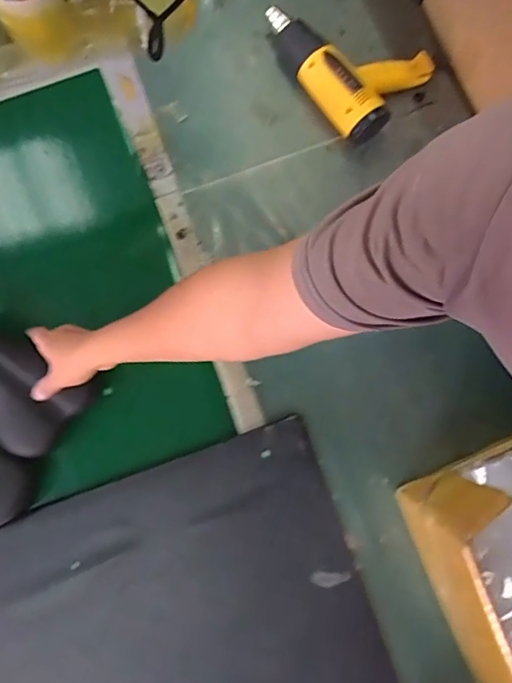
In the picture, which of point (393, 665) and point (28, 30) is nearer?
point (28, 30)

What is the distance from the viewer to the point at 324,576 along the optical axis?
0.74m

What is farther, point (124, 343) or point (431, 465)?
point (431, 465)

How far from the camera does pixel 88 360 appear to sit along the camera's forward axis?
63.0 cm

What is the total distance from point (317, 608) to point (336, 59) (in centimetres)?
78.8

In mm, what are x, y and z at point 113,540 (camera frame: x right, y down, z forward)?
(-197, 269, 738)

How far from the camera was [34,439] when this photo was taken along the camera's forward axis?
2.331ft

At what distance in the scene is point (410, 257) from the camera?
305 millimetres

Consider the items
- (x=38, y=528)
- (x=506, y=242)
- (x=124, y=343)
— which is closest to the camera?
(x=506, y=242)

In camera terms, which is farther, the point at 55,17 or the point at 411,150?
the point at 411,150

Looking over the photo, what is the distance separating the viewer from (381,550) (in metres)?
0.76

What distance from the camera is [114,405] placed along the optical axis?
0.77 metres

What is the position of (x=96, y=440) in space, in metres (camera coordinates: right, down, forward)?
(-0.235, 0.142, 0.766)

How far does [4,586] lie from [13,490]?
123 mm

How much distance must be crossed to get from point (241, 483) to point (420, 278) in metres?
0.52

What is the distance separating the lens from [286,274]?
1.359ft

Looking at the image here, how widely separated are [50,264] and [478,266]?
1039 millimetres

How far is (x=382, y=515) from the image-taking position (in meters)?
0.77

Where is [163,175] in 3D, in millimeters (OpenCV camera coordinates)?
(-149, -267, 792)

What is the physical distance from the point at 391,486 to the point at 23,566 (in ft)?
1.70

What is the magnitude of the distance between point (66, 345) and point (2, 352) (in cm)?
11.7

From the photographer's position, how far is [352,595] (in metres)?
0.76

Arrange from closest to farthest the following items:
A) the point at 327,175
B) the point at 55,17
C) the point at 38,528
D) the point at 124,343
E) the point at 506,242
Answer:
the point at 506,242 → the point at 55,17 → the point at 124,343 → the point at 38,528 → the point at 327,175
